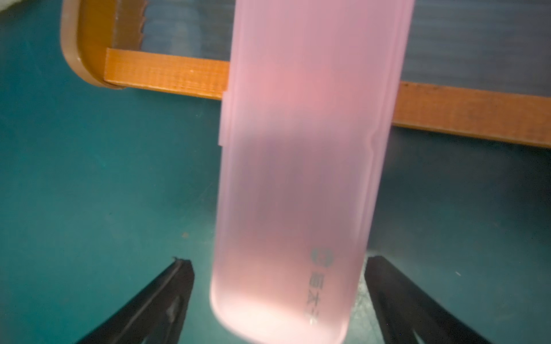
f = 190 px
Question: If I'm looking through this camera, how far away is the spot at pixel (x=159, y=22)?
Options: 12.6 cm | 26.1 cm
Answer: 12.6 cm

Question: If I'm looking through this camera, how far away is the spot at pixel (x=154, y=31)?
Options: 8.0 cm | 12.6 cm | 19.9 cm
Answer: 12.6 cm

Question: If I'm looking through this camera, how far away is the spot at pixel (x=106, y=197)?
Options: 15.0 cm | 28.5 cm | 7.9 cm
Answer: 15.0 cm

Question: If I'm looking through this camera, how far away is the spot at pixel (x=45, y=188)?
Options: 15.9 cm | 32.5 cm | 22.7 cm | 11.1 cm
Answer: 15.9 cm

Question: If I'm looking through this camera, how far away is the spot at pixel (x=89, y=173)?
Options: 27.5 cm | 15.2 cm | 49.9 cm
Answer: 15.2 cm

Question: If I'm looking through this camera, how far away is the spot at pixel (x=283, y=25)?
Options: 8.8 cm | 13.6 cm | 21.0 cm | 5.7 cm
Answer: 8.8 cm

